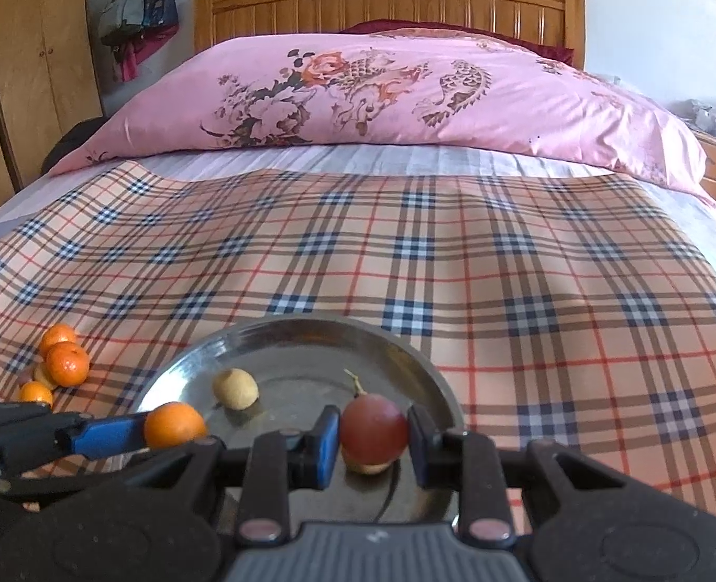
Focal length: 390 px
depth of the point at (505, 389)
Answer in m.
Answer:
0.250 meters
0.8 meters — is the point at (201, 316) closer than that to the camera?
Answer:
yes
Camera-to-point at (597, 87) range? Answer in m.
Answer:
0.811 meters
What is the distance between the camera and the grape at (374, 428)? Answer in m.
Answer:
0.130 meters
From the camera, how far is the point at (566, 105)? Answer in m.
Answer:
0.709 meters
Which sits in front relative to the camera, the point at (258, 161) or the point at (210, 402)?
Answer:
the point at (210, 402)
